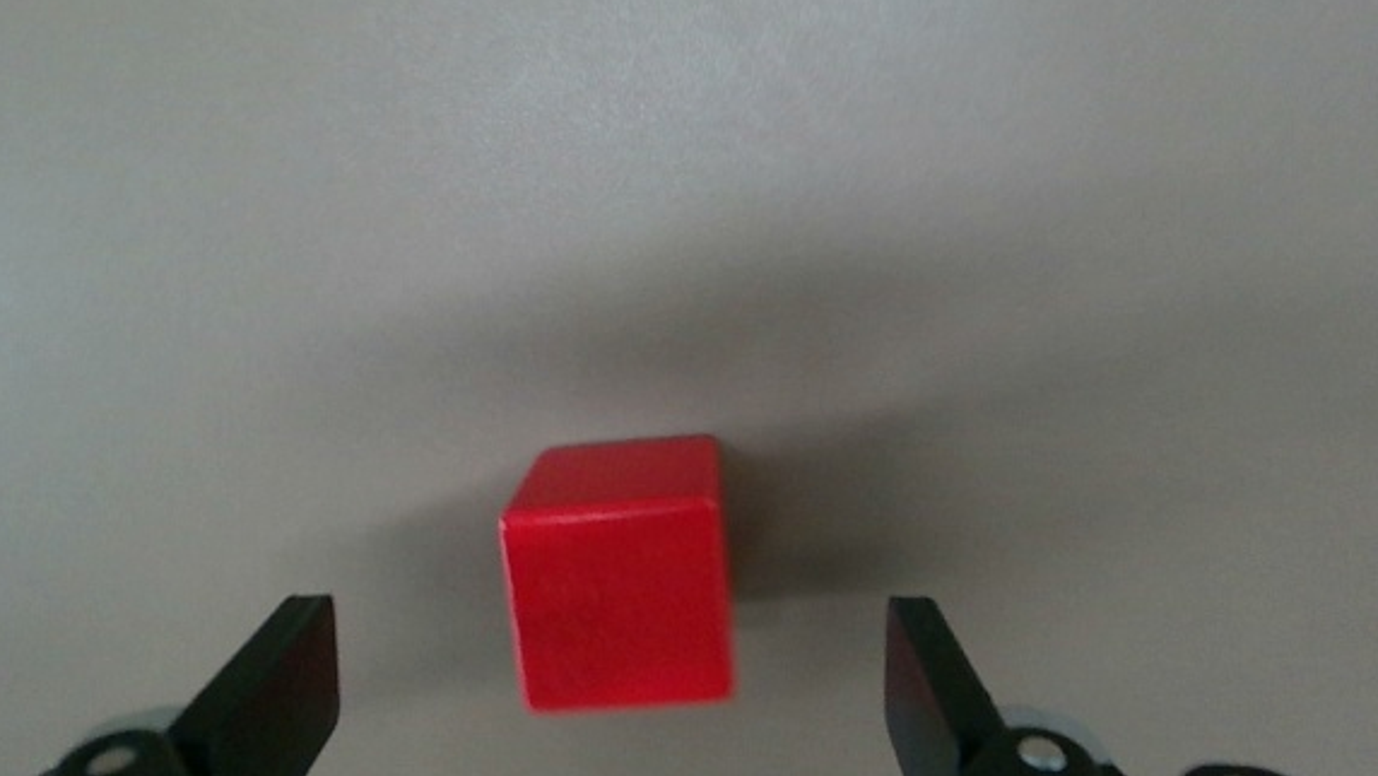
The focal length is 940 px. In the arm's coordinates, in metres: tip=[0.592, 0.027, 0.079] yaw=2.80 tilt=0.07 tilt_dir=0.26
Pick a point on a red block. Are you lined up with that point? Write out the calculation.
Red block: pixel (613, 526)
Spot straight below the gripper: (637, 524)
Error right in the picture ≈ -0.005 m
Error up in the picture ≈ -0.001 m
Picture right, in the arm's axes = (cos(yaw), sin(yaw)) = (cos(2.80), sin(2.80)) = (-0.942, 0.335)
Picture up, in the arm's axes = (-sin(yaw), cos(yaw)) = (-0.335, -0.942)
Move = error right · picture right + error up · picture up = -0.005 · (-0.942, 0.335) + (-0.001) · (-0.335, -0.942) = (0.005, -0.001) m
New position = tip + move = (0.592, 0.027) + (0.005, -0.001) = (0.597, 0.026) m
Length of the move = √(0.005² + (-0.001)²) = 0.005 m
Lined up (within 0.02 m)? 0.005 < 0.02, so yes
